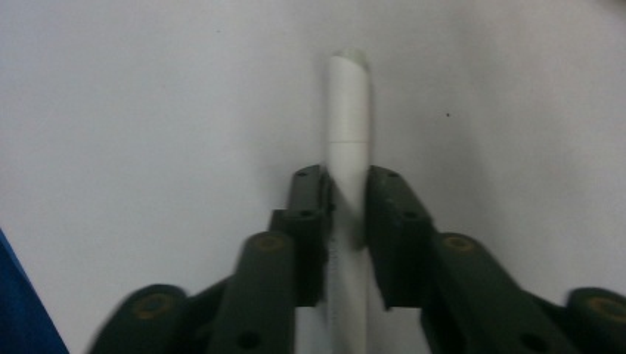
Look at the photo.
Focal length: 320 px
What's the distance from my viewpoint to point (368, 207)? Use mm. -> around 90 millimeters
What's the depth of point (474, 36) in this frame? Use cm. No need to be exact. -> around 11 centimeters
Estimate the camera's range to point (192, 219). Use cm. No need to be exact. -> around 11 centimeters
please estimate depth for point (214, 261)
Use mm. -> around 113 millimeters
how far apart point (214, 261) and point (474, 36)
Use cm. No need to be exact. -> around 12 centimeters
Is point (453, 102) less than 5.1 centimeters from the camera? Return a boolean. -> false
